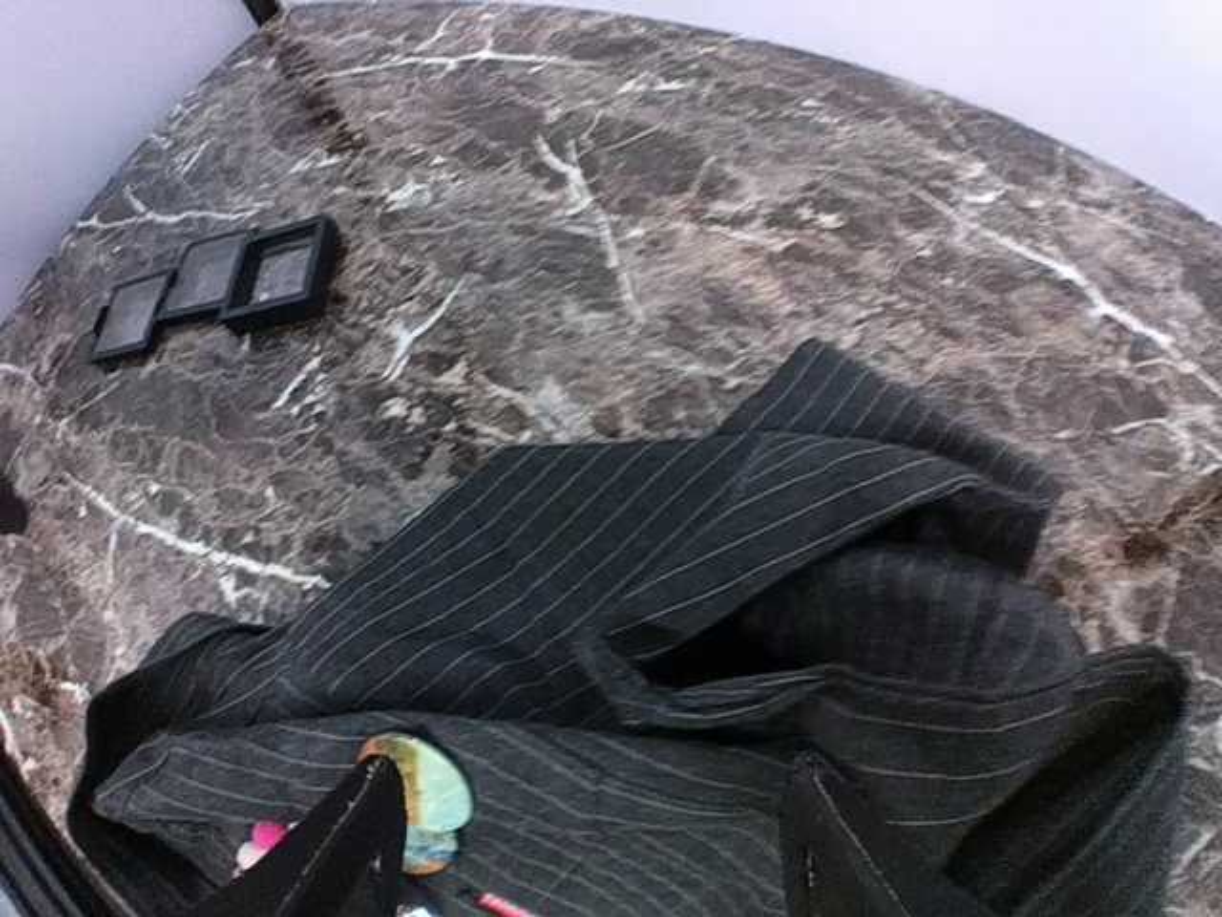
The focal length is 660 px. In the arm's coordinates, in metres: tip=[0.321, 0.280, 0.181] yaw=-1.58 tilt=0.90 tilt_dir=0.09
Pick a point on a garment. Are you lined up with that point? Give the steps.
Garment: at (631, 629)
Going straight down, the gripper lands at: (637, 773)
Error right in the picture ≈ -0.002 m
Error up in the picture ≈ 0.047 m
Picture right, in the arm's axes = (cos(yaw), sin(yaw)) = (cos(-1.58), sin(-1.58)) = (-0.009, -1.000)
Picture up, in the arm's axes = (-sin(yaw), cos(yaw)) = (1.000, -0.009)
Move = error right * picture right + error up * picture up = -0.002 * (-0.009, -1.000) + 0.047 * (1.000, -0.009) = (0.047, 0.002) m
Target = tip + move = (0.321, 0.280) + (0.047, 0.002) = (0.368, 0.282) m
Length of the move = sqrt(0.047^2 + 0.002^2) = 0.047 m
Lined up (within 0.02 m)? 0.047 >= 0.02, so no
